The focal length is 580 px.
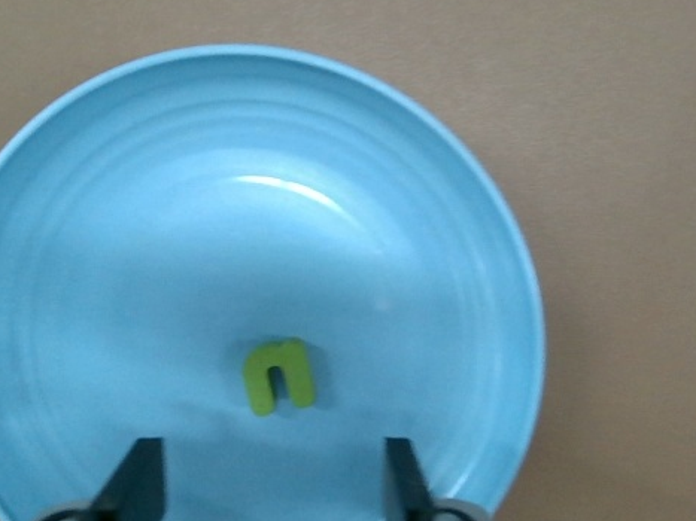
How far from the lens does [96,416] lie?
20.4cm

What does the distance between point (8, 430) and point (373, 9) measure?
0.19 m

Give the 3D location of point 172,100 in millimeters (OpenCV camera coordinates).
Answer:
(-57, -52, 182)

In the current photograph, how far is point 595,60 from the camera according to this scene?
201 mm

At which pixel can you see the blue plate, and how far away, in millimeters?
(200, 209), 196 millimeters

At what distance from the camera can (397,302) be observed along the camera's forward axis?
20.3cm

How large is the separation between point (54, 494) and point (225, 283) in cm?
9.8

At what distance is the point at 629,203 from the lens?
8.19 inches

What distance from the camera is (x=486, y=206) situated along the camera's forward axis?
0.18 metres

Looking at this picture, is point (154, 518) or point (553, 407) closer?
point (154, 518)

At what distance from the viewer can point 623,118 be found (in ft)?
0.67

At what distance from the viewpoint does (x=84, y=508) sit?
118mm

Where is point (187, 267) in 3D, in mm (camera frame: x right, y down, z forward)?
(-56, 2, 199)

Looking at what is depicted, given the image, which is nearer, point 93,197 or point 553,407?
point 93,197

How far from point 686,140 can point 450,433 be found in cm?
13.0

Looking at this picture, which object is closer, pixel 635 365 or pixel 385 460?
pixel 385 460

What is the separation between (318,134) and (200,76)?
0.04 metres

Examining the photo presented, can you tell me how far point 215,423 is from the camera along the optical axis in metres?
0.21
